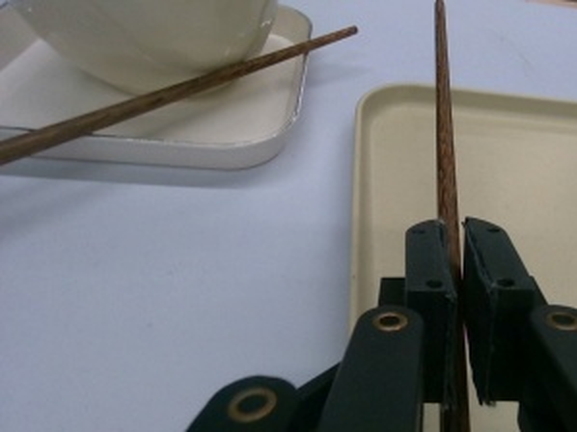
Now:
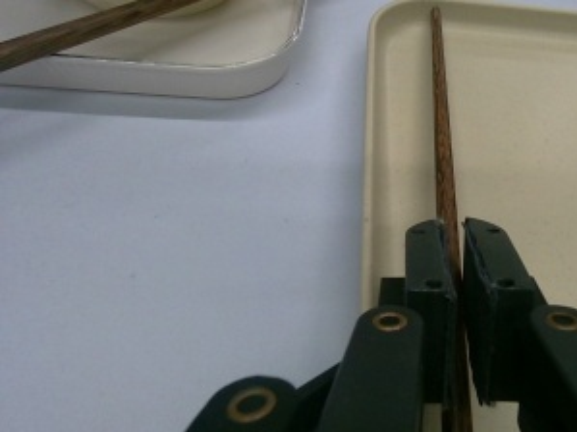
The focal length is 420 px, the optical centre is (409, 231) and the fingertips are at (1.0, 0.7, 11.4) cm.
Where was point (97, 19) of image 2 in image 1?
[127, 106]
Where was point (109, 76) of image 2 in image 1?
[132, 151]
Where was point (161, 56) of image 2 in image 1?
[177, 134]
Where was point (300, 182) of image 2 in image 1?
[296, 242]
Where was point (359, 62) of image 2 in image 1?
[347, 137]
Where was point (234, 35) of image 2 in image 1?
[239, 114]
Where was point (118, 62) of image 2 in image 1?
[143, 141]
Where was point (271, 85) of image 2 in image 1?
[271, 157]
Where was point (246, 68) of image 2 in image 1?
[251, 146]
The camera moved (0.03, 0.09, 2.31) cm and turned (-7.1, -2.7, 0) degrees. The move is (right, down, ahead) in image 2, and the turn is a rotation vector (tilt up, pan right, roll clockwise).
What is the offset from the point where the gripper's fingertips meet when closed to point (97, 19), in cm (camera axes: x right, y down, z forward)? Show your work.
Match in image 1: (127, 106)
Lens distortion: small
Without the rotation = (127, 106) rotated by (7.1, 2.7, 0) degrees = (143, 52)
Shift in x = 143 − 97 = 46 px
Pixels from centre = 143 − 409 = -266 px
Depth = (focal length × move right − pixels from centre × move ahead) / shift = (420 × 0.03 − (-266) × 2.31) / 46 = (12.6 − (-614.46)) / 46 = 627.06 / 46 = 13.6 cm
Right of the camera = (x − centre x) × depth / focal length = (97 − 409) × 13.6 / 420 = -10.1 cm
Down from the camera = (y − centre y) × depth / focal length = (19 − 231) × 13.6 / 420 = -6.9 cm
From the fingertips = (right, down, depth) − fingertips = (-10.1, -6.9, 13.6) − (1.0, 0.7, 11.4) = (-11.1, -7.6, 2.2) cm
Would closing now pinch that exact spot? no
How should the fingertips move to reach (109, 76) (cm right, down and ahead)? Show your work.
Match in image 1: (132, 151)
Lens distortion: small
Without the rotation = (132, 151) rotated by (7.1, 2.7, 0) degrees = (151, 99)
Shift in x = 151 − 109 = 42 px
Pixels from centre = 151 − 409 = -258 px
Depth = (focal length × move right − pixels from centre × move ahead) / shift = (420 × 0.03 − (-258) × 2.31) / 42 = (12.6 − (-595.98)) / 42 = 608.58 / 42 = 14.5 cm
Right of the camera ≈ -10.5 cm
Down from the camera ≈ -5.4 cm
From the fingertips = (right, down, depth) − fingertips = (-10.5, -5.4, 14.5) − (1.0, 0.7, 11.4) = (-11.5, -6.1, 3.1) cm
Would closing now pinch that exact spot? no
